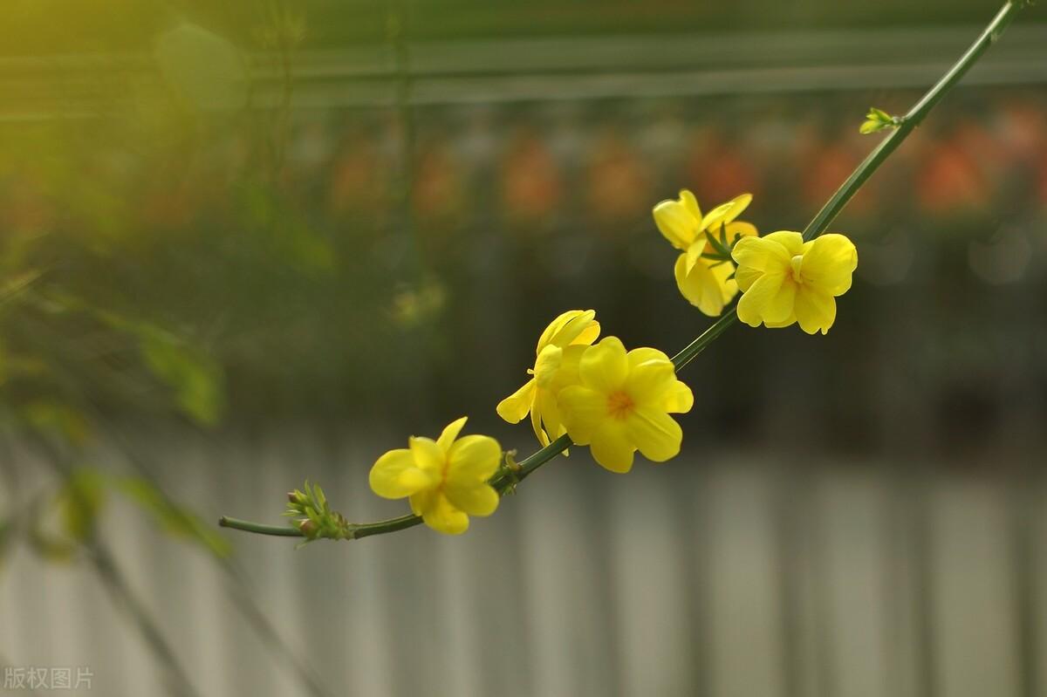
the side-facing yellow blossom at (551, 373) range from camera:
0.44 metres
viewer distance to the yellow flower at (625, 404):
0.44 metres
direct distance the yellow flower at (625, 404)–the surface at (400, 483):
0.07 metres
the surface at (502, 476) depth from viewpoint:
0.44 metres
sensor-to-surface at (616, 379) distance:
0.44 metres
depth at the surface at (400, 483):
0.43 metres
